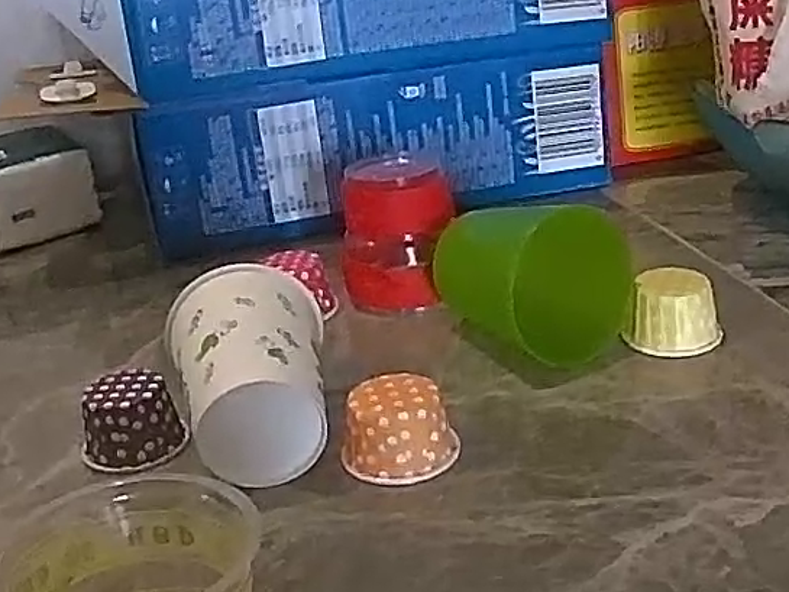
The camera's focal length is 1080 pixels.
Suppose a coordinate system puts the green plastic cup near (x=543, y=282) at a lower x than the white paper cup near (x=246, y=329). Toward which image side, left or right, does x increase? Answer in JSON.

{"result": "left"}

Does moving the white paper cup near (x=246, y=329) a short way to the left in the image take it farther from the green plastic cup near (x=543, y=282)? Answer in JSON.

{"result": "yes"}

